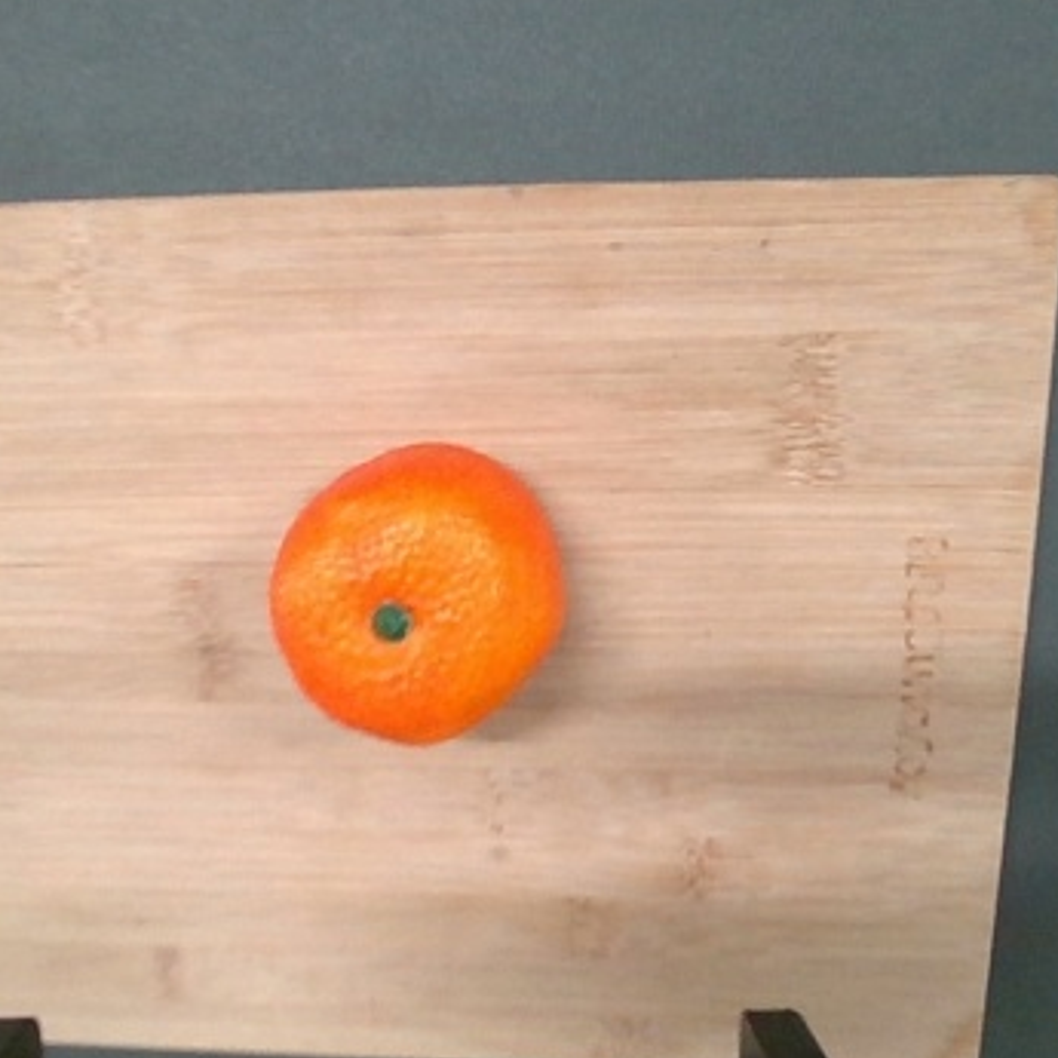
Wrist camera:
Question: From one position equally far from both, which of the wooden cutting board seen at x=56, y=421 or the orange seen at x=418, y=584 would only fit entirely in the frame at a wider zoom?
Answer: The wooden cutting board

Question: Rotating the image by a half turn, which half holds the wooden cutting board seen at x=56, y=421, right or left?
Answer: Right

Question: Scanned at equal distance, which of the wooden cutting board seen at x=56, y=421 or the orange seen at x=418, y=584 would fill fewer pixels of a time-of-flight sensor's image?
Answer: The orange

